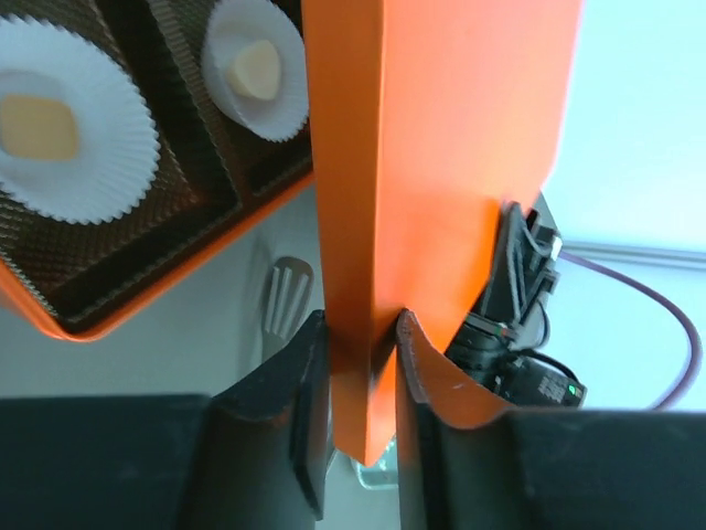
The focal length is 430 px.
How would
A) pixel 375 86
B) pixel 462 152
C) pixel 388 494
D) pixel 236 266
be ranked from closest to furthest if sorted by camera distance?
pixel 375 86 → pixel 462 152 → pixel 236 266 → pixel 388 494

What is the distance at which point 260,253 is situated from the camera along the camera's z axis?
0.970 ft

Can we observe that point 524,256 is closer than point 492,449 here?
No

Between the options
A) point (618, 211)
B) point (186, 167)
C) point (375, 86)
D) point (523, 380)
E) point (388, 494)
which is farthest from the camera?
point (618, 211)

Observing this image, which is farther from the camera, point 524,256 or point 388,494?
point 388,494

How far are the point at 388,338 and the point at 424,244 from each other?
0.032 m

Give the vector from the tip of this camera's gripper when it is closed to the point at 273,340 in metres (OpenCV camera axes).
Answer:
(-0.063, 0.035, 0.163)

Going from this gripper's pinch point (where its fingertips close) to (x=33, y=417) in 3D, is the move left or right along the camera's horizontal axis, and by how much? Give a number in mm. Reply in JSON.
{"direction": "left", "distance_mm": 26}

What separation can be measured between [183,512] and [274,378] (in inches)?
2.06

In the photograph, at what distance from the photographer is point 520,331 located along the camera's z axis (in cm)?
29.8

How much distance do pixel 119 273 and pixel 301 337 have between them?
11.8 cm

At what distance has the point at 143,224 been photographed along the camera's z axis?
0.715 feet

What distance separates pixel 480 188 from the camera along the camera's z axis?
0.182 meters

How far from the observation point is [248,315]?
294 millimetres

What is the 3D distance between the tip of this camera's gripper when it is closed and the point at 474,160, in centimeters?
7.3

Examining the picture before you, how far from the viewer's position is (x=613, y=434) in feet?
0.104

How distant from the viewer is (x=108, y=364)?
0.736 feet

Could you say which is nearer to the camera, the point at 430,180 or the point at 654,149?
the point at 430,180

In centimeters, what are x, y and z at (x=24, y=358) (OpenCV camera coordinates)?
(-15.2, 4.2, 19.4)

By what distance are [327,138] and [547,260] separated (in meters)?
0.285

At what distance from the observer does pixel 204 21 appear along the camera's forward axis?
219 mm

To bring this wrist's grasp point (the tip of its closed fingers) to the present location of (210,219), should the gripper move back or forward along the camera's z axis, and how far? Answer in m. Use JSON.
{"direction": "forward", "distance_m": 0.066}

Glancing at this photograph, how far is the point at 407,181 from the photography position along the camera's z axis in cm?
11.1

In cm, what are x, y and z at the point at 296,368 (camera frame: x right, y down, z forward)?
(-1.4, 2.2, 9.4)

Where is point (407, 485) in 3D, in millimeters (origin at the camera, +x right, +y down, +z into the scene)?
(10, 47, 91)

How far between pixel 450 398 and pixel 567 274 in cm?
105.7

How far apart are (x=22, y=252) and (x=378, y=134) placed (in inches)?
6.80
